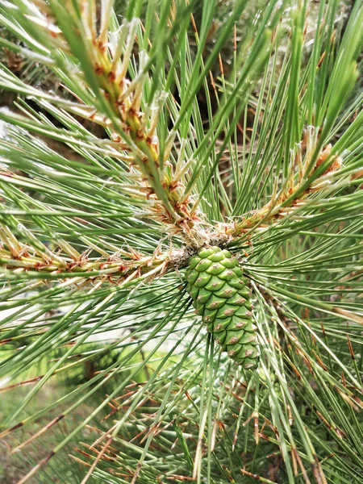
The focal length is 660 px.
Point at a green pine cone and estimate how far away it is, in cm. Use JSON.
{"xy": [223, 302], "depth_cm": 30.9}
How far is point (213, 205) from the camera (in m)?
0.365
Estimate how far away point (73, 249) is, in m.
0.312
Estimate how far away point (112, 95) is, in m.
0.240
